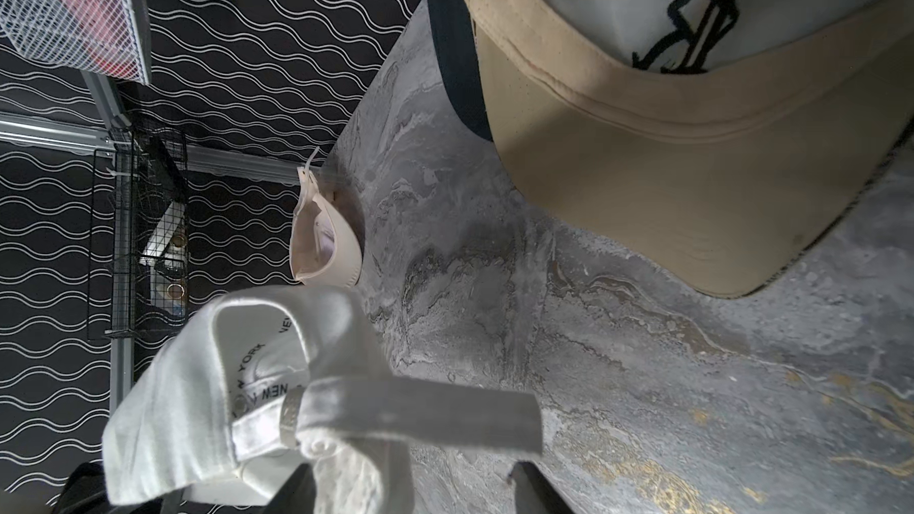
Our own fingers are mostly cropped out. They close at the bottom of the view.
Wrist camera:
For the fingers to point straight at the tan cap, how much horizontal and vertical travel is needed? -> 13.3 centimetres right; 6.4 centimetres up
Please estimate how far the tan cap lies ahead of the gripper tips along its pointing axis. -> 10.0 centimetres
